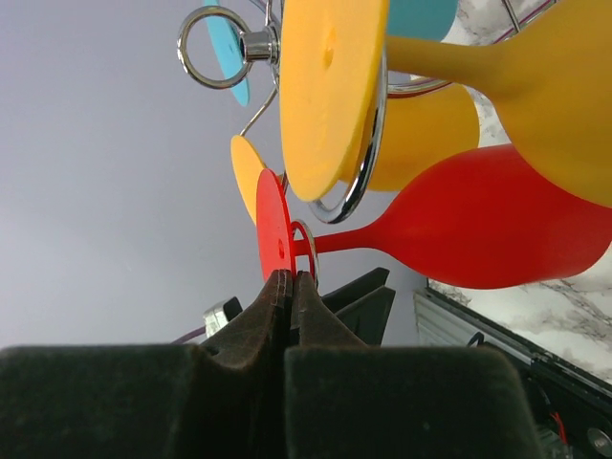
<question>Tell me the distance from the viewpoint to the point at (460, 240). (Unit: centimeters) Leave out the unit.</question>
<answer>17.3</answer>
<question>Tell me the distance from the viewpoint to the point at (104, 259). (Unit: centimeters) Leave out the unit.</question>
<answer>57.7</answer>
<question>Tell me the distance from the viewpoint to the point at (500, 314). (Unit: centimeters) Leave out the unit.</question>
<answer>54.3</answer>
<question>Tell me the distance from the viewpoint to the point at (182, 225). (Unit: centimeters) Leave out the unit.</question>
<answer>60.5</answer>
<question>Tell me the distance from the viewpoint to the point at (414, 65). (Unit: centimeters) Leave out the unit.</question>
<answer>11.3</answer>
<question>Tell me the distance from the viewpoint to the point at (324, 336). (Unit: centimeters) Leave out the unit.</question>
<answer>8.2</answer>
